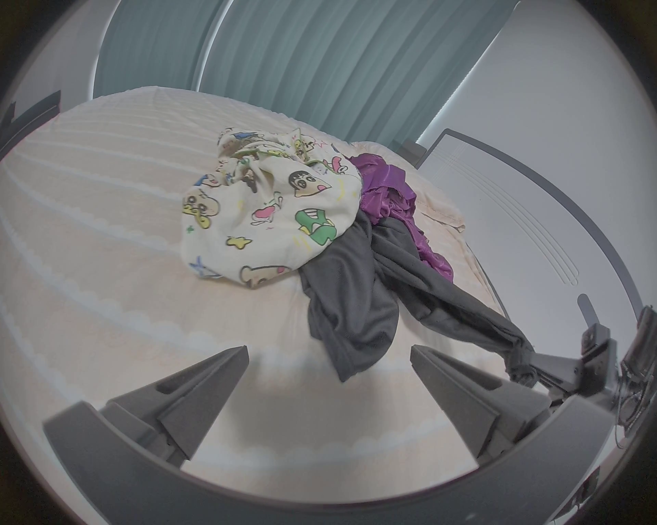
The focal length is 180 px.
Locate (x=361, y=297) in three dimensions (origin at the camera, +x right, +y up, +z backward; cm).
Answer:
(3.5, -3.6, -17.8)

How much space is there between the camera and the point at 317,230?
184 millimetres

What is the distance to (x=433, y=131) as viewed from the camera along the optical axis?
1040mm

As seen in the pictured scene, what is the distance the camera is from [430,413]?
14.8 centimetres

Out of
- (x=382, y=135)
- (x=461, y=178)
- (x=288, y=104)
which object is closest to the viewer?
(x=461, y=178)

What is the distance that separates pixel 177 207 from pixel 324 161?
200 millimetres

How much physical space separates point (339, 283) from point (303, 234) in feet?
0.20

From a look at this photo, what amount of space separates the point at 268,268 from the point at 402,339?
180 mm

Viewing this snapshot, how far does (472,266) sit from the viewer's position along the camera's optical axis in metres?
0.56

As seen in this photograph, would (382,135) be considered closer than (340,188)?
No

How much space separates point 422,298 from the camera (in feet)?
0.62

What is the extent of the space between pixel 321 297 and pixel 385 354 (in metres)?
0.10

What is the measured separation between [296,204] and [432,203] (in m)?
0.65

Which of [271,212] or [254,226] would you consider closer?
[254,226]

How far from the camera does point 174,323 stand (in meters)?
0.11

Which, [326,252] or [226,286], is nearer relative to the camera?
[226,286]

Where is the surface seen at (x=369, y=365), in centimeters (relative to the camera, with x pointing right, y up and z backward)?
(3.8, -9.7, -15.0)

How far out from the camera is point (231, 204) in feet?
0.56

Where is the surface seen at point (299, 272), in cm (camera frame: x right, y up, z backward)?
(-3.1, -1.1, -19.4)

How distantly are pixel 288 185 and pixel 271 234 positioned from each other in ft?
0.22

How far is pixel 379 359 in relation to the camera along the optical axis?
16.0 cm

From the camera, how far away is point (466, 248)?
0.61 metres

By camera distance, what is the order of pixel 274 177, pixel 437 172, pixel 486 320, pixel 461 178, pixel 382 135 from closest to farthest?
pixel 486 320
pixel 274 177
pixel 461 178
pixel 437 172
pixel 382 135
